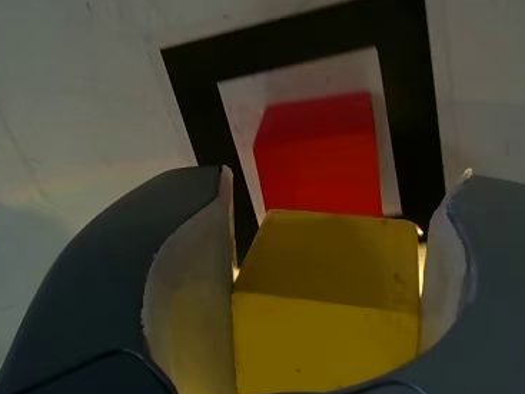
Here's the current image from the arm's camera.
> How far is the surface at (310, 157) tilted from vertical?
approx. 84 degrees
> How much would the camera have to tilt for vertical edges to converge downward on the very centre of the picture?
approx. 29 degrees
